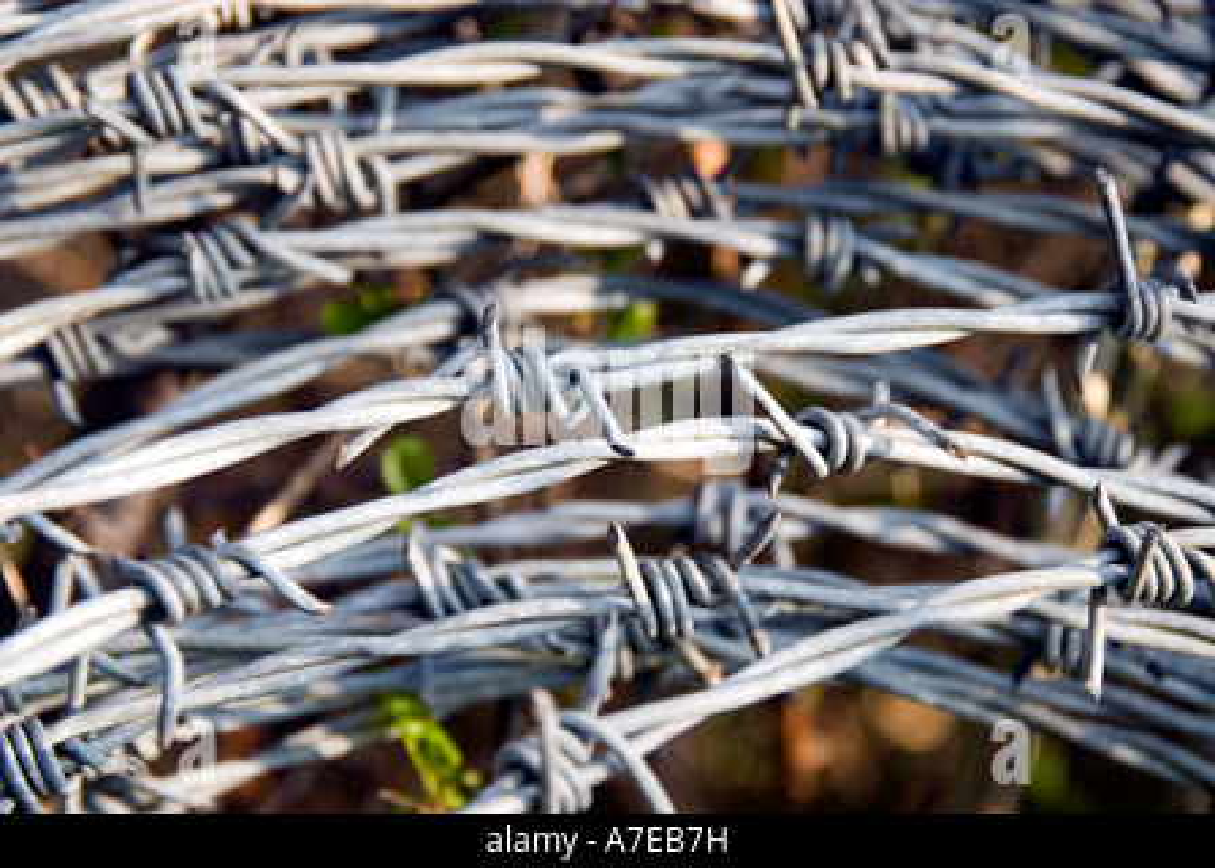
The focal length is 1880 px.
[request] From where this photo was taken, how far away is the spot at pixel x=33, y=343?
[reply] It's roughly 34 cm from the lens.
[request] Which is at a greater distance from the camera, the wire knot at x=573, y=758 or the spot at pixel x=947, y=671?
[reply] The spot at pixel x=947, y=671 lies farther out.
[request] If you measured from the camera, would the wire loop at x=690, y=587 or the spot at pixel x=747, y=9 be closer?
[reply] The wire loop at x=690, y=587 is nearer the lens.
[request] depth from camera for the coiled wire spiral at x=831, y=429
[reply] Around 31 cm.
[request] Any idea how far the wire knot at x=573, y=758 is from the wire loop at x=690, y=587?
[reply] Approximately 4 cm.
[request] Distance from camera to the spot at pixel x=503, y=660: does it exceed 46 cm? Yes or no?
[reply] no
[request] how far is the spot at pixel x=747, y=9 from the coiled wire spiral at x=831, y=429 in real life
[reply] Around 10 cm.
